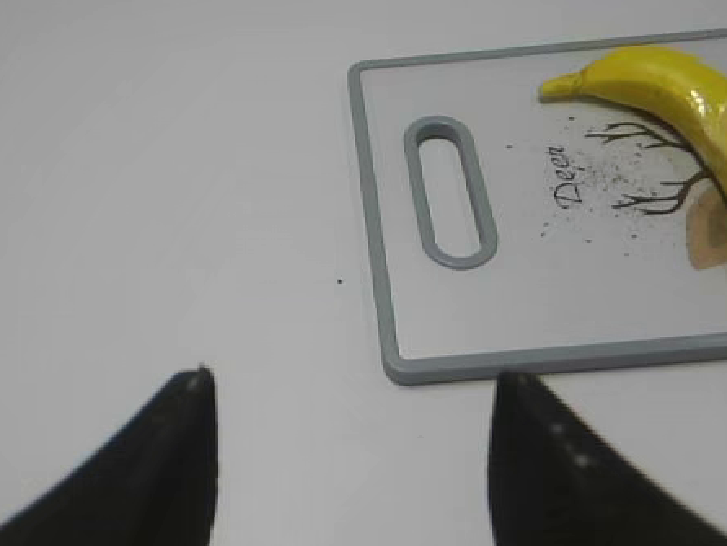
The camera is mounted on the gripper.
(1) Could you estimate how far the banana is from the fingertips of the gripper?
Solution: Roughly 38.7 cm
